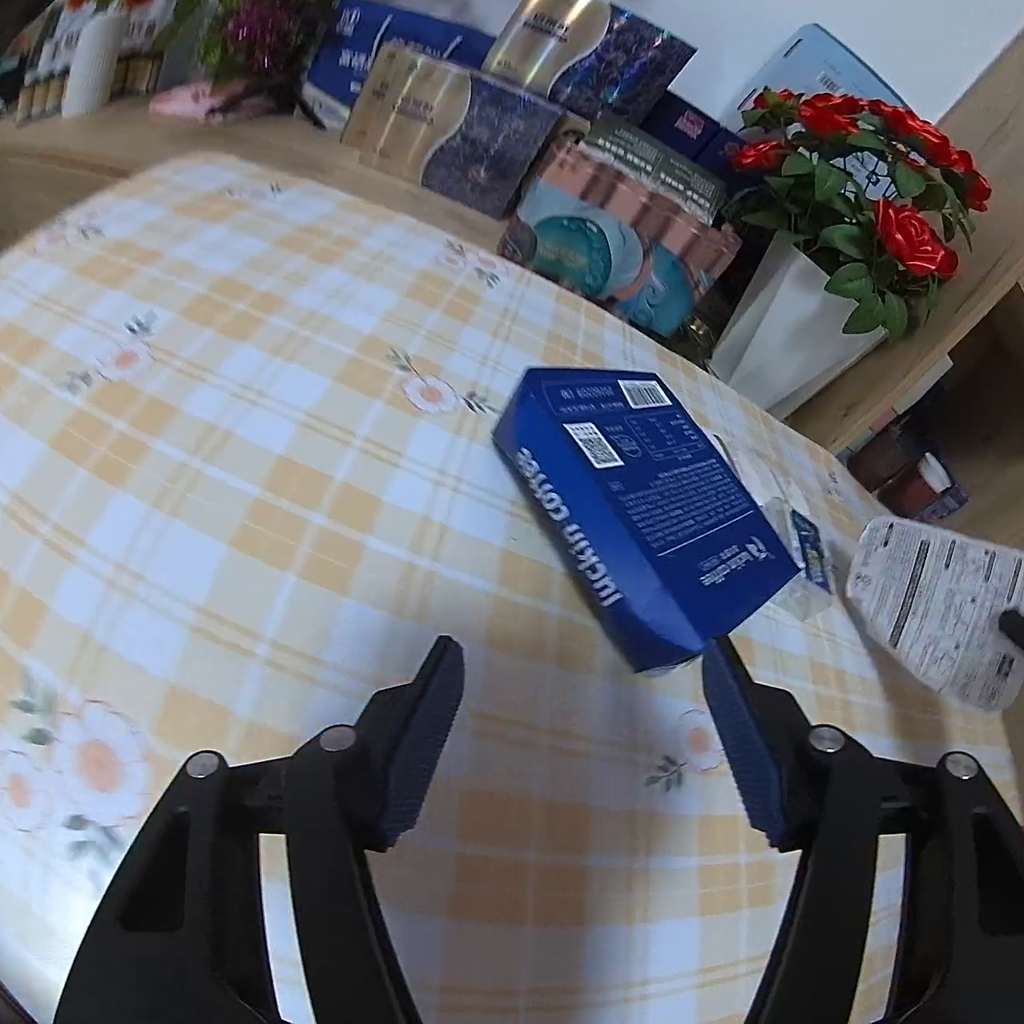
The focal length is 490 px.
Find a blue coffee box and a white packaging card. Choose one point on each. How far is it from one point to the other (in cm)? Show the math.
Blue coffee box: at (640, 504), depth ~ 21.8 cm
White packaging card: at (954, 616), depth ~ 26.1 cm
Gap across the image ~ 24.1 cm
Depth gap = 26.1 - 21.8 = 4.3 cm
Distance = sqrt(gap across the image**2 + depth gap**2) = sqrt(24.1**2 + 4.3**2) = 24.5 cm
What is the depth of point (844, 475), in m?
0.545
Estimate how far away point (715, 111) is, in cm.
52.2
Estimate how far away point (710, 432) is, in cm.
36.8
